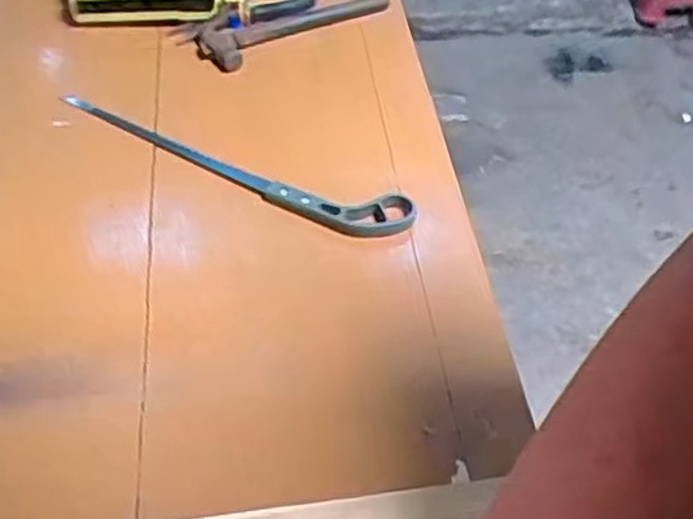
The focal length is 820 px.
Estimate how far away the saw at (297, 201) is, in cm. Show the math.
Edge pixels: (64, 101), (414, 206)
Real span ≈ 29.5 cm
Span in the image = sqrt((414 - 64)^2 + (206 - 101)^2) = 365 px
Distance = focal length * real span / span in the image = 820 * 29.5 / 365 = 66.3 cm
